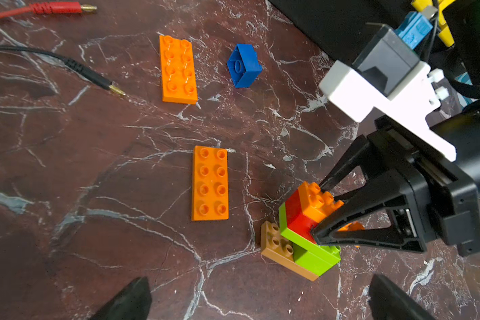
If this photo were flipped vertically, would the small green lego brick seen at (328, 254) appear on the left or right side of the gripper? right
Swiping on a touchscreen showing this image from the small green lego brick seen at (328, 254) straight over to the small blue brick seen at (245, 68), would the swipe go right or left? left
